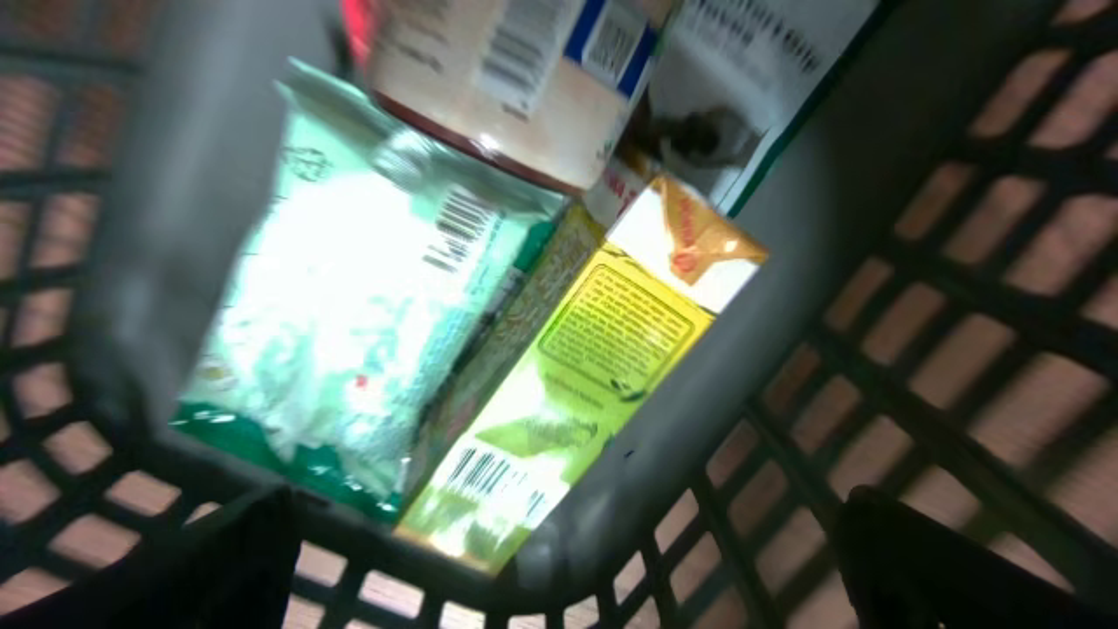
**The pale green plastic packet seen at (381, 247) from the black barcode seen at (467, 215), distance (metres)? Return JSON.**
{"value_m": 0.03}

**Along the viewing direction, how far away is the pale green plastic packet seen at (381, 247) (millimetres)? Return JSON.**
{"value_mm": 169}

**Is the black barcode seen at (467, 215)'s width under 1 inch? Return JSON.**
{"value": true}

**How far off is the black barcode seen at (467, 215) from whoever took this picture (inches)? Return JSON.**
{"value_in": 7}

